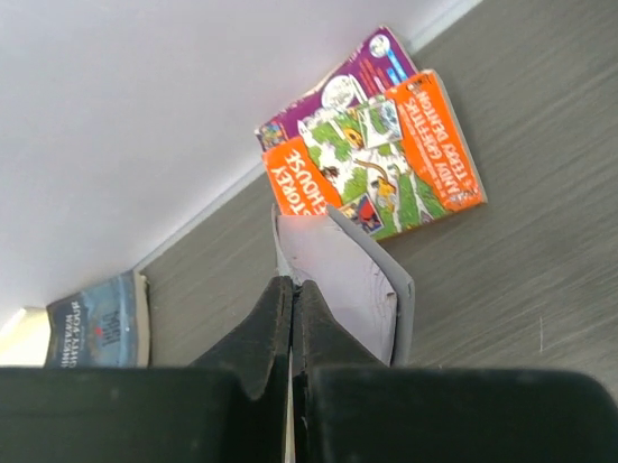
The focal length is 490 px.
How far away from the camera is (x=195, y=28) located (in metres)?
0.45

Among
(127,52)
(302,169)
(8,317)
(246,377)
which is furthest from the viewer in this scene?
(8,317)

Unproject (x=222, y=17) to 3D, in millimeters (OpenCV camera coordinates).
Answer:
(-81, -200, 450)

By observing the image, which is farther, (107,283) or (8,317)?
(8,317)

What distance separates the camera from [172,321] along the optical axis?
2.160 feet

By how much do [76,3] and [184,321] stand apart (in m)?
0.40

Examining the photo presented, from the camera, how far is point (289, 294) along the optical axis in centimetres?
12.9

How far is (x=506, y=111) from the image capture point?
45.1cm

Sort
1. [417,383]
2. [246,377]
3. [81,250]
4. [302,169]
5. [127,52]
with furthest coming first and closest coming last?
[81,250]
[302,169]
[127,52]
[246,377]
[417,383]

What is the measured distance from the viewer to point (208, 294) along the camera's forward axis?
629mm

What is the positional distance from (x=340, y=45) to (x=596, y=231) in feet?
1.03

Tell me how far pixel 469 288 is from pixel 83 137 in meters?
0.42

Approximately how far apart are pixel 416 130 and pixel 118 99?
300mm

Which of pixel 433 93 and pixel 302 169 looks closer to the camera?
pixel 433 93

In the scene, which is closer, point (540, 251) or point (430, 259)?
point (540, 251)

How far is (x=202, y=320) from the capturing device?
62.4cm

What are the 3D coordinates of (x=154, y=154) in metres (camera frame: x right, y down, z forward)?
(-0.183, -0.091, 0.570)

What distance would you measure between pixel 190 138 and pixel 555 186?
15.26 inches

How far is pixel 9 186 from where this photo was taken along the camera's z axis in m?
0.54

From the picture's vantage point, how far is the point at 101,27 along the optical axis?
16.54 inches

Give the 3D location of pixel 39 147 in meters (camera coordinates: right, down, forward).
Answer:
(-0.286, -0.089, 0.507)

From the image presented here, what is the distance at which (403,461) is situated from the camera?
0.100 feet

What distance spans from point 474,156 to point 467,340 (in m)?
0.17
